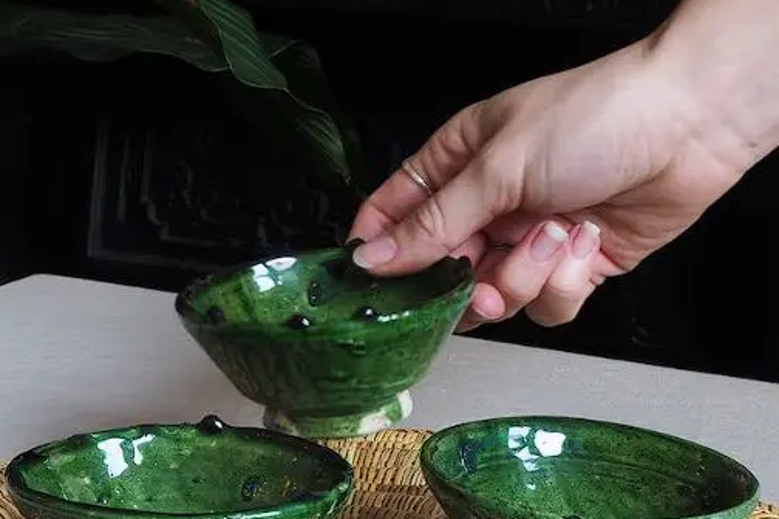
### Depth of the bowl rim located at x=184, y=518 from the viewer?
1: 1350 millimetres 2: 713 millimetres 3: 199 millimetres 4: 376 millimetres
2: 713 millimetres

